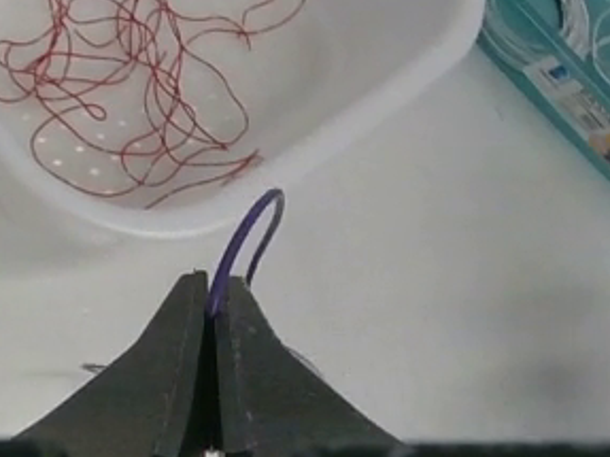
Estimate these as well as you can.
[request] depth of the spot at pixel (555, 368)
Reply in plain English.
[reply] 68.1 cm or so.
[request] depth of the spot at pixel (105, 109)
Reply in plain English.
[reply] 55.1 cm or so.
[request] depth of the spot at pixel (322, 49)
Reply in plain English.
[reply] 64.0 cm or so.
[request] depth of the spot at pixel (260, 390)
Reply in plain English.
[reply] 9.1 cm or so.
